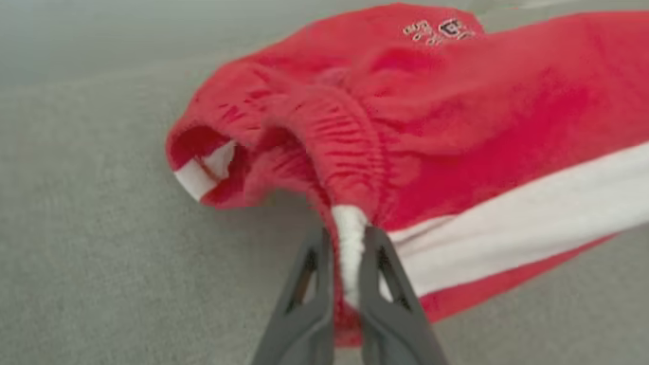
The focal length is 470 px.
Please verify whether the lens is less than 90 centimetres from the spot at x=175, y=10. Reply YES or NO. YES.
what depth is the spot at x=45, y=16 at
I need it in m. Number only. 0.453
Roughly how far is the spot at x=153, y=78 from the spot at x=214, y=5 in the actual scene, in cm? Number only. 26.1
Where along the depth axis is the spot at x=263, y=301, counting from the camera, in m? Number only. 0.232
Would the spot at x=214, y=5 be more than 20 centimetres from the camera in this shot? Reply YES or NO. YES.
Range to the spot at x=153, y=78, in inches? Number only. 11.7
